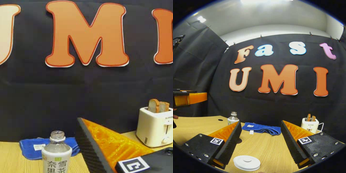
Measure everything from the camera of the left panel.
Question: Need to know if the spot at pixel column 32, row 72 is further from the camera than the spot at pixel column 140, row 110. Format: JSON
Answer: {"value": false}

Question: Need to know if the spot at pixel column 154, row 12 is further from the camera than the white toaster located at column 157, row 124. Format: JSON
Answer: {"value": true}

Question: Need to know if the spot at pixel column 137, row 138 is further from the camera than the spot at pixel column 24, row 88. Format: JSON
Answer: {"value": true}

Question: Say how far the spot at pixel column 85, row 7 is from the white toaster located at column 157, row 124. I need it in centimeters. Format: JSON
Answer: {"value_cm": 59.1}

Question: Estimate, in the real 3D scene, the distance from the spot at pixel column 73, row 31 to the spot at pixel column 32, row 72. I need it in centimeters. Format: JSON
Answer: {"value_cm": 23.1}

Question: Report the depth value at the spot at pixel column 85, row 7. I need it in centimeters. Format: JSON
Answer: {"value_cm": 63.6}

